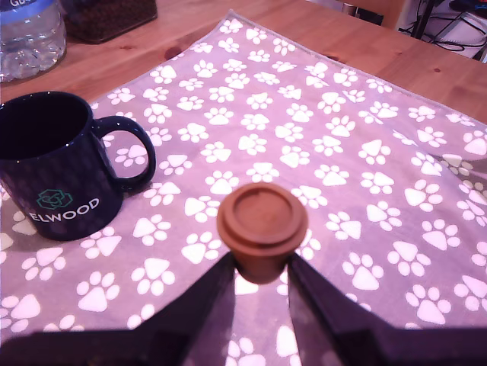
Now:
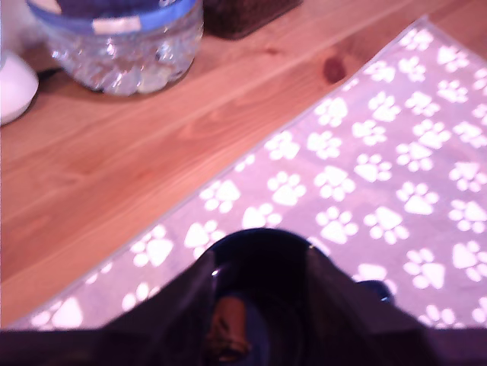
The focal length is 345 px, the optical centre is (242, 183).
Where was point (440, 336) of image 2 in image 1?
on the gripper
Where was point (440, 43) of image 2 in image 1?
[247, 27]
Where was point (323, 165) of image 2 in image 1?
[151, 103]
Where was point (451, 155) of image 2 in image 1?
[249, 91]
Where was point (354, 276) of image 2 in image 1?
[162, 163]
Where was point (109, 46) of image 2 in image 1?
out of view
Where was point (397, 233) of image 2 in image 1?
[201, 136]
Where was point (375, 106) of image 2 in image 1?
[198, 69]
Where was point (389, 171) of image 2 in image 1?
[202, 103]
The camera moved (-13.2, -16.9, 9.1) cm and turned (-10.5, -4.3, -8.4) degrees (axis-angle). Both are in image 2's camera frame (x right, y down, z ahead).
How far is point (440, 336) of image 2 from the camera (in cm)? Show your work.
Same point in image 1: it moves with the camera, so can't triangulate
Estimated depth ≈ 5.5 cm
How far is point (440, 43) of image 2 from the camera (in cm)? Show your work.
Same point in image 1: (247, 27)
Lens distortion: small
Corrected for the turn = (247, 27) rotated by (10.5, 4.3, 8.4) degrees = (305, -53)
Shift in x = 305 − 440 = -135 px
Pixels from centre = 305 − 242 = 63 px
Depth = (focal length × move right − pixels from centre × move ahead) / shift = (345 × (-13.2) − 63 × 9.1) / (-135) = (-4554 − 573.3) / (-135) = -5127.3 / (-135) = 38.0 cm
